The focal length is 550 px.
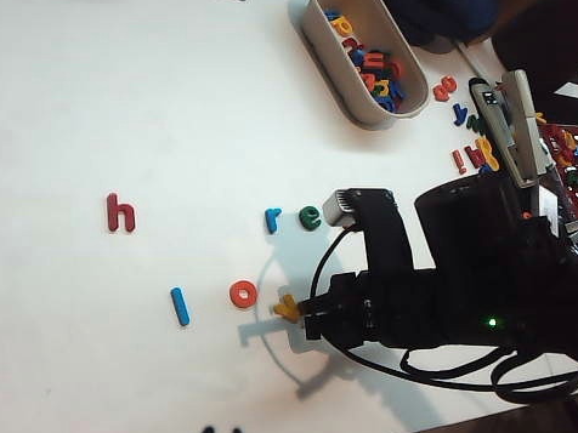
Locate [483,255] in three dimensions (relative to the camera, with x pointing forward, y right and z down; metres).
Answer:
(0.344, 0.120, 0.024)

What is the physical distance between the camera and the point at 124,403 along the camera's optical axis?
1.322 ft

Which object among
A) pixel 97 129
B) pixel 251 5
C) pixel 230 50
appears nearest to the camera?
pixel 97 129

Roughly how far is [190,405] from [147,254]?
0.126m

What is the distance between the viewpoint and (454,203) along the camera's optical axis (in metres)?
0.344

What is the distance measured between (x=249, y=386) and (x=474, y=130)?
19.63 inches

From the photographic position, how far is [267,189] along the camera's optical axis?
54.4 cm

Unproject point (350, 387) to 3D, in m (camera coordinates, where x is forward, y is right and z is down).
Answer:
(0.512, 0.057, 0.160)

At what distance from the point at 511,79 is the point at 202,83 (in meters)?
0.440

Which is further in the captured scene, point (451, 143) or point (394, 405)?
point (451, 143)

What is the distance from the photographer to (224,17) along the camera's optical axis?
59.7 cm

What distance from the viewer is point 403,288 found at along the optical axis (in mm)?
404

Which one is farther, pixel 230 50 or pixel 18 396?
pixel 230 50

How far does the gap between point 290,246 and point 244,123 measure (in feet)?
0.444

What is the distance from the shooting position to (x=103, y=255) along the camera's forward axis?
43.4cm

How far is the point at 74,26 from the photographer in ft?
1.625

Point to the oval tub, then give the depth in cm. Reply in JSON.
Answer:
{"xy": [329, 38], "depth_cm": 61.2}

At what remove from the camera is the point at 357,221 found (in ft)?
1.434
